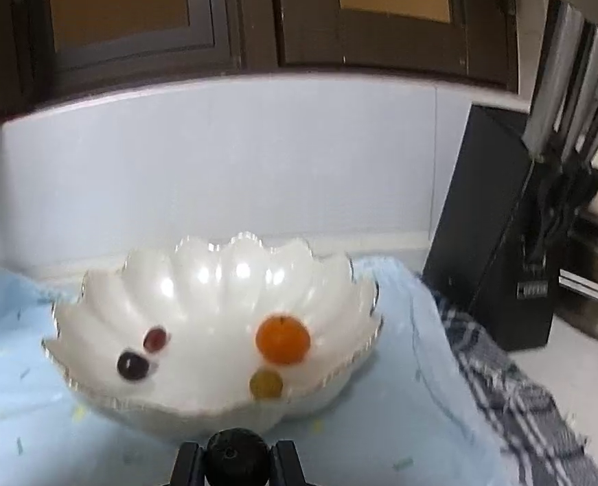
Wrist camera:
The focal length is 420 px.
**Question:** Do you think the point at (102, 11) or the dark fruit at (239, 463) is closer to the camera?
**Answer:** Of the point at (102, 11) and the dark fruit at (239, 463), the one in front from the camera's view is the dark fruit at (239, 463).

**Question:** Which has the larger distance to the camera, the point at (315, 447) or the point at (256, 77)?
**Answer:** Comparing how far the point at (315, 447) and the point at (256, 77) are from the camera, the farther is the point at (256, 77).

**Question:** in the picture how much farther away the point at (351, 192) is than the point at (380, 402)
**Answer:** The range offset of the point at (351, 192) beyond the point at (380, 402) is 8 inches.

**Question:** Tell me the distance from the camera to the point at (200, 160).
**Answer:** The camera is separated from the point at (200, 160) by 18 inches.

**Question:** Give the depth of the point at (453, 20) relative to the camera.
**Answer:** The camera sees the point at (453, 20) at a depth of 21 inches.

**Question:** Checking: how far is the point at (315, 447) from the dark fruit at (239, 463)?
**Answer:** The distance from the point at (315, 447) to the dark fruit at (239, 463) is 7 inches.

